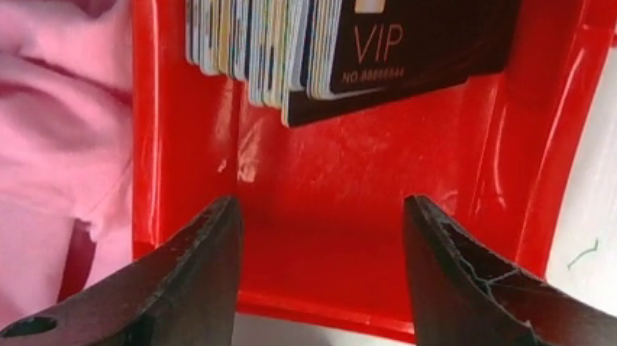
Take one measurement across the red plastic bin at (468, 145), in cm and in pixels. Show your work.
Real span: about 11.9 cm
Edge pixels: (134, 51), (588, 103)
Apparent span = sqrt((588 - 134)^2 + (103 - 51)^2) = 457 px
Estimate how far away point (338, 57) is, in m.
0.162
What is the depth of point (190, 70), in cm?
18.6
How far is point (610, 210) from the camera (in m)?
0.247
